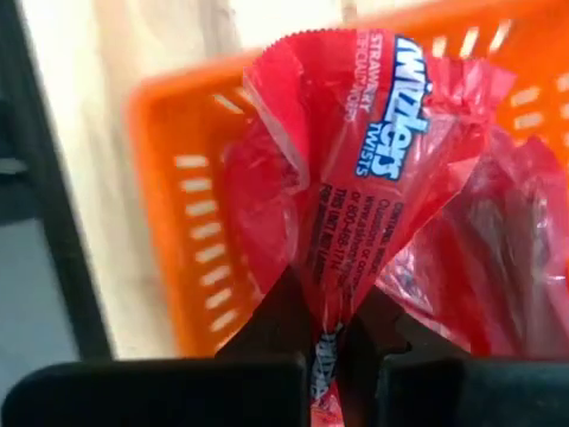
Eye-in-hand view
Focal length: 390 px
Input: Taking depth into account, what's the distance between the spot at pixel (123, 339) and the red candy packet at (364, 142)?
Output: 16.3 cm
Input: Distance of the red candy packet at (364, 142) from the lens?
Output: 6.1 cm
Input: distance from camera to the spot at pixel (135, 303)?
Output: 17.5 cm
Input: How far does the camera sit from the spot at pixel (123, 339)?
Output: 17.9 cm
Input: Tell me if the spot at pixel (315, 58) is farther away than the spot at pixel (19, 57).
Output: no
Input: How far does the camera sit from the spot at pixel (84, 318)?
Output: 18.3 cm
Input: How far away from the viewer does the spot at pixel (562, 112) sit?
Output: 12.1 cm
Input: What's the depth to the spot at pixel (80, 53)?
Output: 16.2 cm
